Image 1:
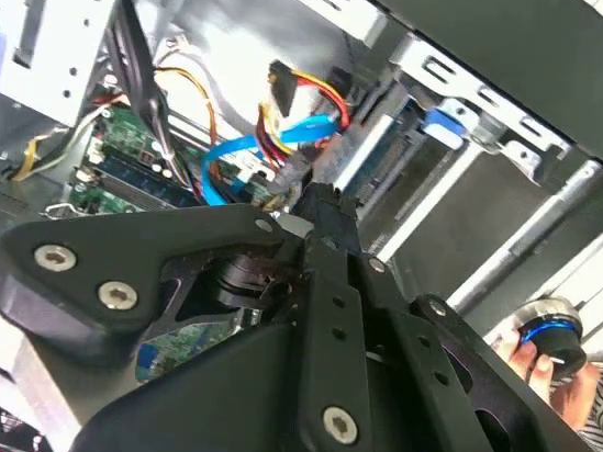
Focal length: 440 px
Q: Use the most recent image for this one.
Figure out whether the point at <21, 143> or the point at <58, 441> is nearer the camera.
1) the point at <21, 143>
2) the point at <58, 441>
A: 2
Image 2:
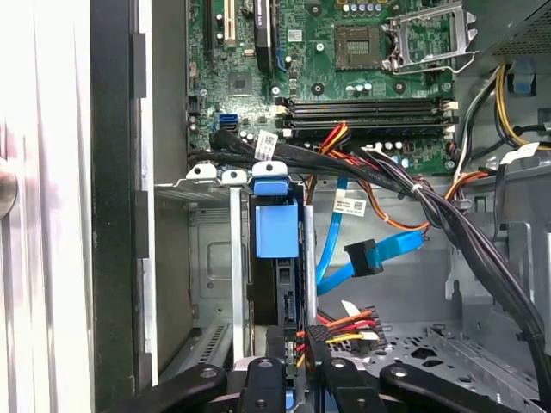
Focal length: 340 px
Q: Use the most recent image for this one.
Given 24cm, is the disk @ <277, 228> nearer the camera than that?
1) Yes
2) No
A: 1
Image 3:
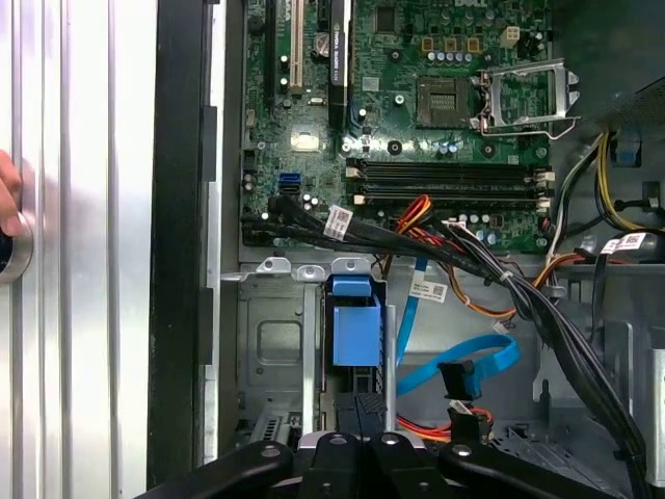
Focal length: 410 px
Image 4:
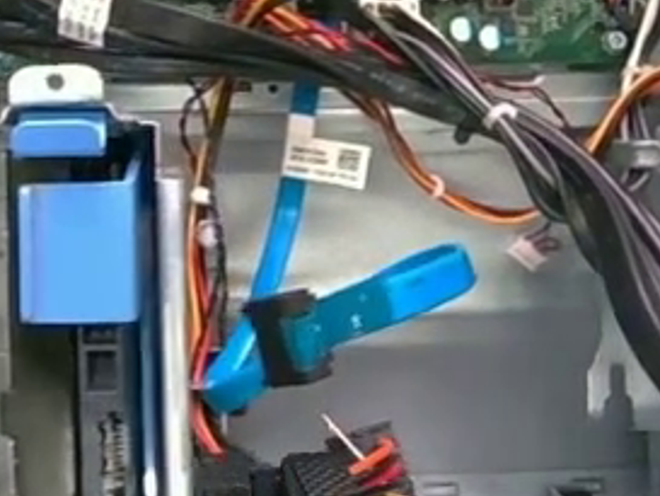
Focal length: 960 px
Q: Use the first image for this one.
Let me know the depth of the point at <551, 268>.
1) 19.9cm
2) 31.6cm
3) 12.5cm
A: 1
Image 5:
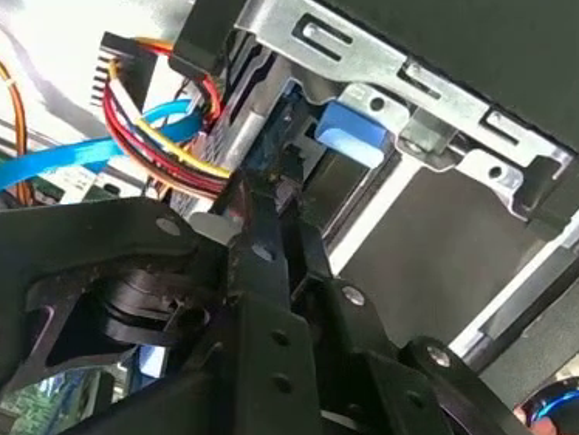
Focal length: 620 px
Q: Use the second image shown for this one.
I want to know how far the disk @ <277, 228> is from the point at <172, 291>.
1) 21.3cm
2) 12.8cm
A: 2
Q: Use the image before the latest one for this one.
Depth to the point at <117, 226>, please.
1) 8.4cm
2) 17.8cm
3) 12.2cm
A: 2
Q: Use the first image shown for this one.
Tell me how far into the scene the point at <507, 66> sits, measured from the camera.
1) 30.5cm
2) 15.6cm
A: 2
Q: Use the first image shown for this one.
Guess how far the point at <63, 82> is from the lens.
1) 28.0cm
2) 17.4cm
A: 2
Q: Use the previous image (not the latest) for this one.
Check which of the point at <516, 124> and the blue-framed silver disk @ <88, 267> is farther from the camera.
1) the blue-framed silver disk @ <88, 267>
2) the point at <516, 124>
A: 2
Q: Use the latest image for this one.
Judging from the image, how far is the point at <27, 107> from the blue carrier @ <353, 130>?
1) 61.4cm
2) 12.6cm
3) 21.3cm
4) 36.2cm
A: 3
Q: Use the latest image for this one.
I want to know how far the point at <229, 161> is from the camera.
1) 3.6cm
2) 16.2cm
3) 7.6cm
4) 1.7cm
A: 2
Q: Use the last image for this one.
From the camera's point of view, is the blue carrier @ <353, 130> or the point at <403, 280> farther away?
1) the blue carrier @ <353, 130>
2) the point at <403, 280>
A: 2
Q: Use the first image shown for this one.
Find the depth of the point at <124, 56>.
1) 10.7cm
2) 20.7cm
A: 2
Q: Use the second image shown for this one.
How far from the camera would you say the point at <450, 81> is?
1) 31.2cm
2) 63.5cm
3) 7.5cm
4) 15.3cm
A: 1
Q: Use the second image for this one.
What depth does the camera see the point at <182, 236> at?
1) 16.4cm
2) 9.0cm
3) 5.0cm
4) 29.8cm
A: 4
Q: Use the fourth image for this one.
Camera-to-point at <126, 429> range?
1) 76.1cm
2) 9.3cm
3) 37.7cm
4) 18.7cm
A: 4
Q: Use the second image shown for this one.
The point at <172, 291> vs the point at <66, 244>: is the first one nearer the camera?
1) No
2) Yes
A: 2
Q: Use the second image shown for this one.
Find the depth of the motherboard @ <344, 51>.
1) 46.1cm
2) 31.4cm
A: 2
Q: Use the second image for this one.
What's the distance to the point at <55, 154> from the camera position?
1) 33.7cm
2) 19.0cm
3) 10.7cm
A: 1
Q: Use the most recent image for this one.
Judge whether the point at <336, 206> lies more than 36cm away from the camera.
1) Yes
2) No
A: 2
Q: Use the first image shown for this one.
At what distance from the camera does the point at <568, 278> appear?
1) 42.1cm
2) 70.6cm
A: 1
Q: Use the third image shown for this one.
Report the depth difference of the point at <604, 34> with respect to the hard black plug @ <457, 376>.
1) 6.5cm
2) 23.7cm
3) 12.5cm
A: 3
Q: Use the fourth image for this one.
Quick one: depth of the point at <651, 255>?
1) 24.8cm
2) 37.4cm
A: 1
